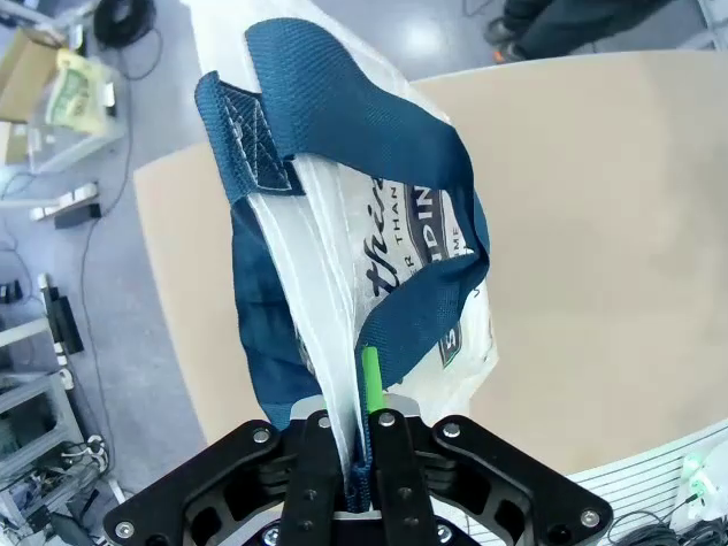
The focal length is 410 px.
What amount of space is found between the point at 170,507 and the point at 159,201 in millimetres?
552

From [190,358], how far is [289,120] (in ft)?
1.781

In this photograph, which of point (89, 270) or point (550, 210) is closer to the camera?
point (550, 210)

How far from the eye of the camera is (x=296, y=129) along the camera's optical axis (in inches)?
4.21

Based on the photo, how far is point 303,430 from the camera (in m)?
0.107

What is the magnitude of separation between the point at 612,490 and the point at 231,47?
966 mm

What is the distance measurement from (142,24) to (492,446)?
195.1 centimetres

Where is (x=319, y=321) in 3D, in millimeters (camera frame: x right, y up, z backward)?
(-12, -13, -111)

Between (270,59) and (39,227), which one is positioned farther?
(39,227)

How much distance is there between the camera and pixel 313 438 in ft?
0.331

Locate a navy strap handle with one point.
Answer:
[375, 146]

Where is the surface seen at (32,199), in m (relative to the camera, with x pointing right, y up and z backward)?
(-1.632, 0.385, -1.571)

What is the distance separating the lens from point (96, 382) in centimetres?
166.8

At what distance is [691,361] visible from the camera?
0.468 metres

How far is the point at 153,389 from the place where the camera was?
5.270ft

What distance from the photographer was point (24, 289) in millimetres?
1682

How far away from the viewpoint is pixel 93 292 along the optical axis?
62.87 inches

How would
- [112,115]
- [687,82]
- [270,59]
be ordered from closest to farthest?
[270,59] → [687,82] → [112,115]
